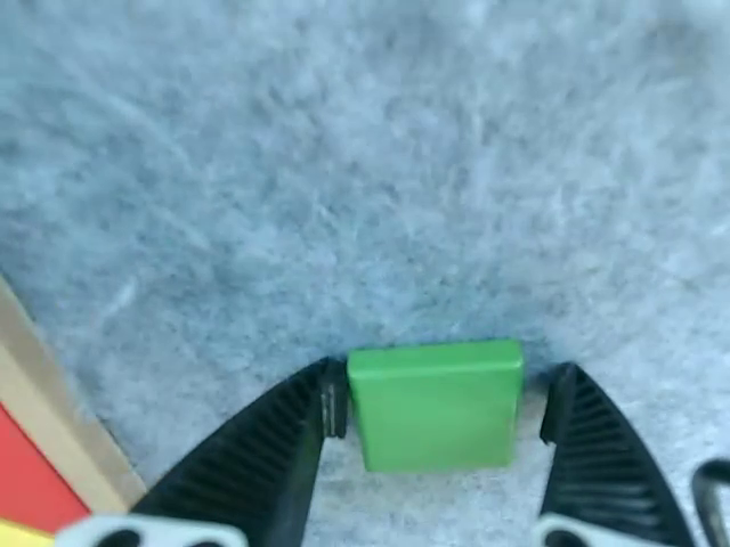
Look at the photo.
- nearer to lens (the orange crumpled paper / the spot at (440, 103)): No orange crumpled paper in this image
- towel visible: False
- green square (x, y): (436, 401)
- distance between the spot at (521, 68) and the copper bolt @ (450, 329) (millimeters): Can't see any copper bolt
